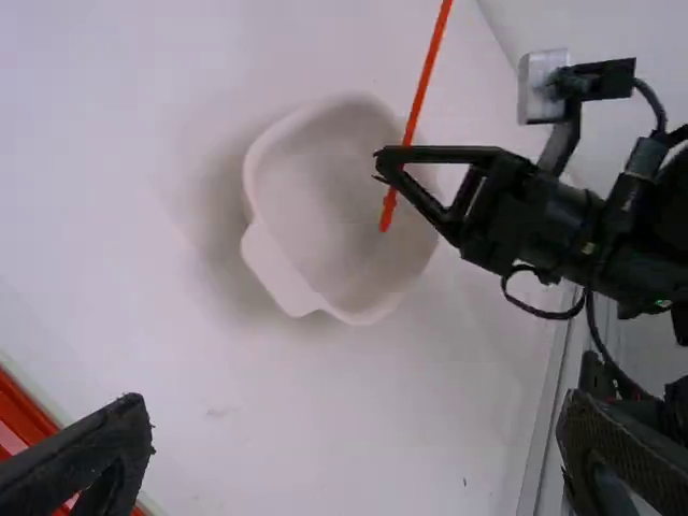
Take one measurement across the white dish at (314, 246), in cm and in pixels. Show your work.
Real span ≈ 15.3 cm
Edges: (295, 112), (365, 322)
Span in pixels = √((365 - 295)² + (322 - 112)²) = 221 px
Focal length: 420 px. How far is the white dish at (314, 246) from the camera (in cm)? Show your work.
Distance from the camera = focal length × real span / span in pixels = 420 × 15.3 / 221 = 29.1 cm
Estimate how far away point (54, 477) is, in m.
0.065
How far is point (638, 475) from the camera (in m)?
0.069
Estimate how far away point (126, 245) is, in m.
0.225
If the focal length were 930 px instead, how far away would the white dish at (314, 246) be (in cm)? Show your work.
Distance from the camera = focal length × real span / span in pixels = 930 × 15.3 / 221 = 64.4 cm
